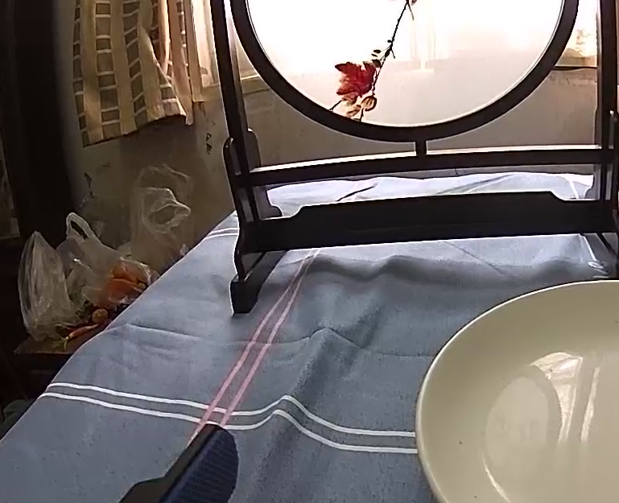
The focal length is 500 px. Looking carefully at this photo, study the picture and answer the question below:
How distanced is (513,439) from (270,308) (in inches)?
9.94

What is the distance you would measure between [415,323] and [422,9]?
0.262m

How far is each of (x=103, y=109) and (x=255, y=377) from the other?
37.14 inches

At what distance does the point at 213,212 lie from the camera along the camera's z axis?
4.325ft

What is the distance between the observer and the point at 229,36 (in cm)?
42.0

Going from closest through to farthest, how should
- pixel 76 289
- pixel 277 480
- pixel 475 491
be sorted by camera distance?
pixel 475 491
pixel 277 480
pixel 76 289

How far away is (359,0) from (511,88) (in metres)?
0.152

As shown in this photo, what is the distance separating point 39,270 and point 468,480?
1133 mm

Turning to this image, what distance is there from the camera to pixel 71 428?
316 millimetres

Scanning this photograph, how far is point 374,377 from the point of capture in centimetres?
32.0

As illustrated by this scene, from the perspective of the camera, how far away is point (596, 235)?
16.36 inches

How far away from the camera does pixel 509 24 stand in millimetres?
365

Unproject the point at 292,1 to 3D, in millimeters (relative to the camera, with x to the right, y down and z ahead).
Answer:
(-25, -214, 390)

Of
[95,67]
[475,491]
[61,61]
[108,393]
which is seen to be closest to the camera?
[475,491]

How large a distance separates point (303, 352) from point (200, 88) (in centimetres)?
105.6

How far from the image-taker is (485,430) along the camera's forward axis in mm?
241

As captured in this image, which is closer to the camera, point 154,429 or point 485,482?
point 485,482

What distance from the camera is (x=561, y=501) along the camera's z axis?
0.187 metres

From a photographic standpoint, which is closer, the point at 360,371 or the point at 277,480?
the point at 277,480

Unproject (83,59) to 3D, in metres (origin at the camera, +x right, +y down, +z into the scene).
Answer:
(-0.548, -0.439, 1.008)

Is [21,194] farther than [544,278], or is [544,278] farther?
[21,194]

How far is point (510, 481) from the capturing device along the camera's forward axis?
8.13 inches

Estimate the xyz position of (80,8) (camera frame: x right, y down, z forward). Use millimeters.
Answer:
(-572, -561, 976)
